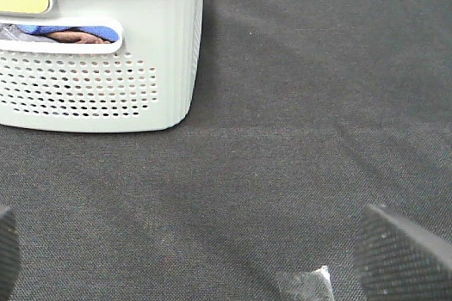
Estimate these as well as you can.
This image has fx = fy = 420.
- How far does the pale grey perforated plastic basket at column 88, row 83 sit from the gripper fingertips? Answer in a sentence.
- The distance separating the pale grey perforated plastic basket at column 88, row 83 from the fingertips is 30.4 cm.
